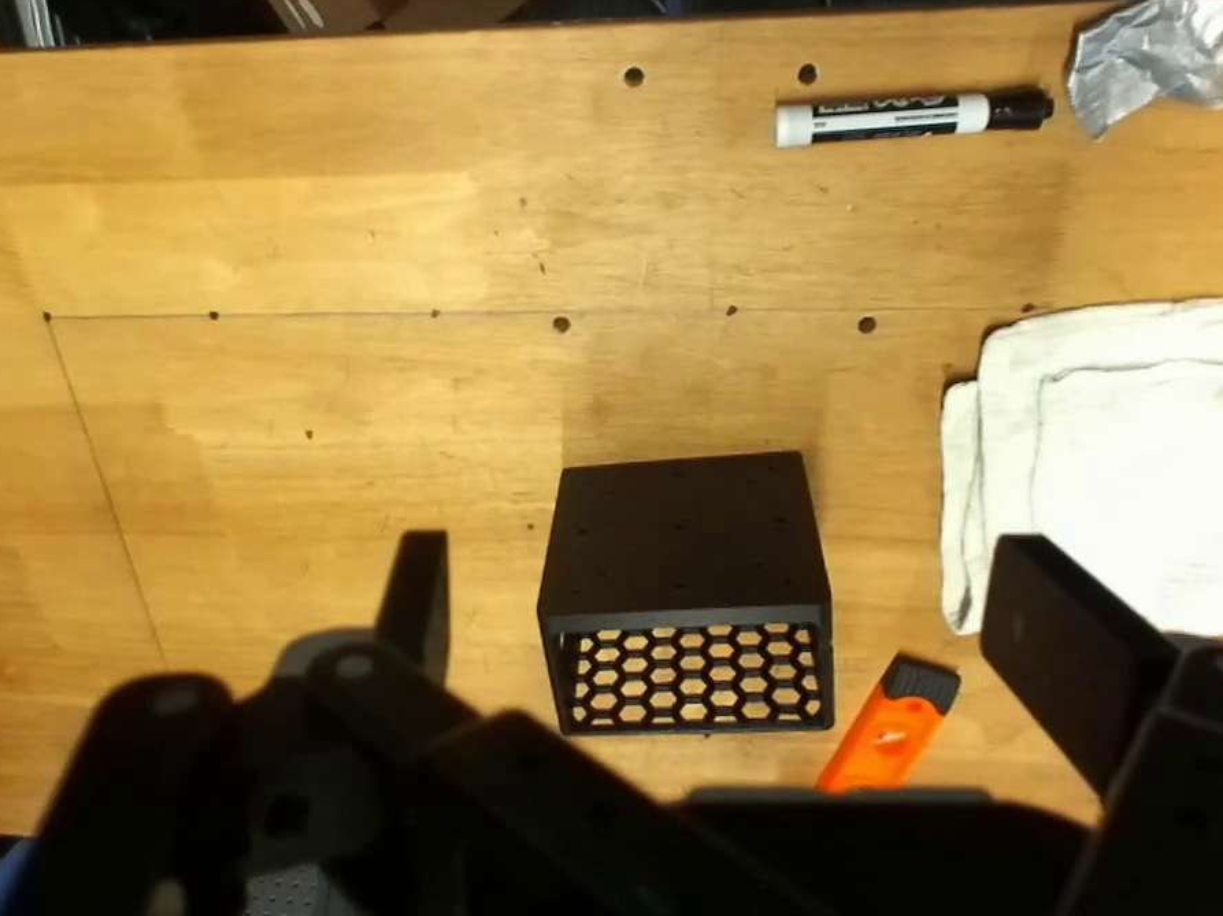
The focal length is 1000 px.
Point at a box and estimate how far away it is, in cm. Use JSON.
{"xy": [684, 541], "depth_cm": 50.4}
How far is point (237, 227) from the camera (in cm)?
54.3
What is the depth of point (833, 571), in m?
0.601
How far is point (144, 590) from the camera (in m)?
0.682
